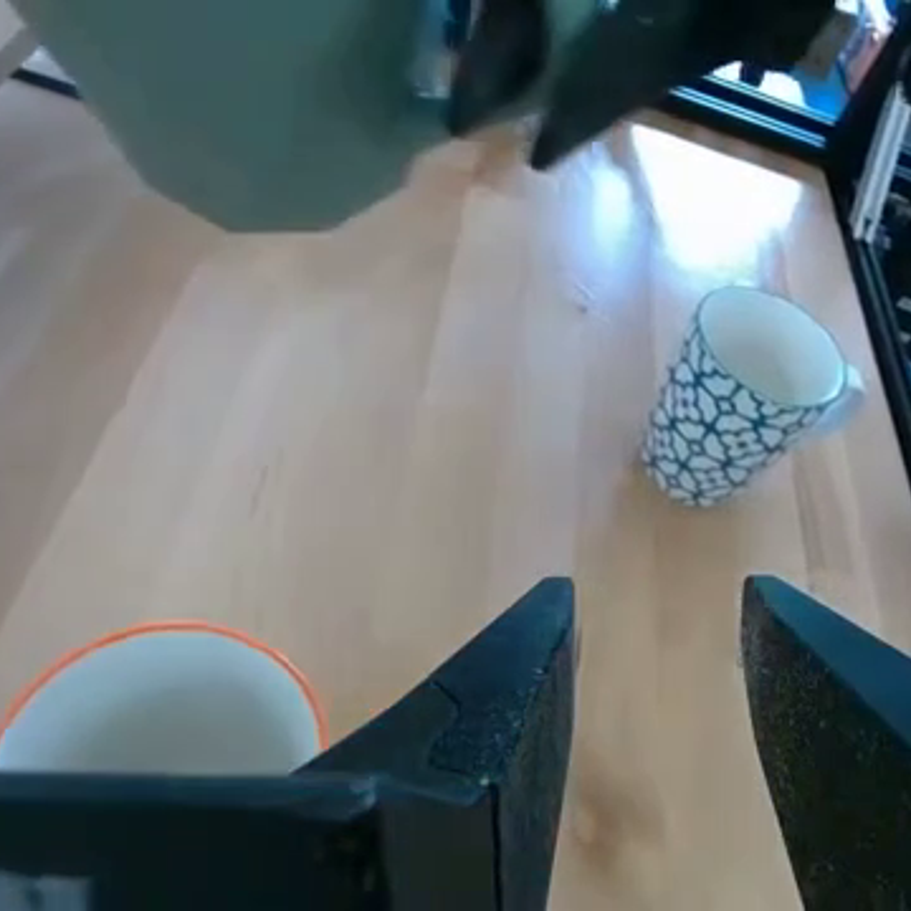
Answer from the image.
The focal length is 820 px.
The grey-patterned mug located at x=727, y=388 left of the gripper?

No

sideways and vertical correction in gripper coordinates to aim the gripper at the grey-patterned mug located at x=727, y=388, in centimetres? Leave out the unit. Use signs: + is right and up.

6.2, -4.7

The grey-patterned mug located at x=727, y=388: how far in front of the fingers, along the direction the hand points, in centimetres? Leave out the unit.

29.4

